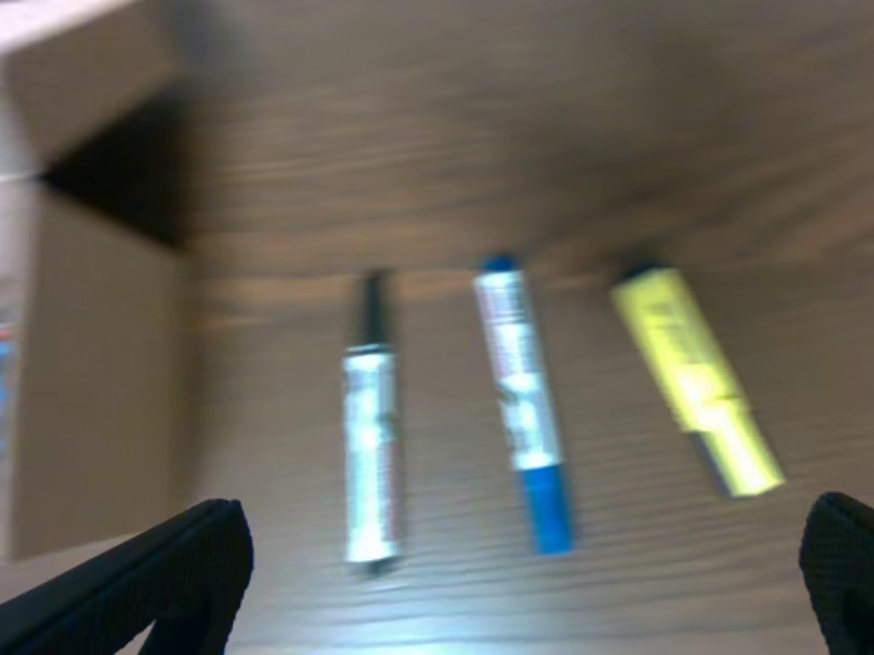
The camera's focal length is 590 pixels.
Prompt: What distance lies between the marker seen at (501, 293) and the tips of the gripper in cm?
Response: ~20 cm

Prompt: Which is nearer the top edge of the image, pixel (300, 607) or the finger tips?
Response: the finger tips

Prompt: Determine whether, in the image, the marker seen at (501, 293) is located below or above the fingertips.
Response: above

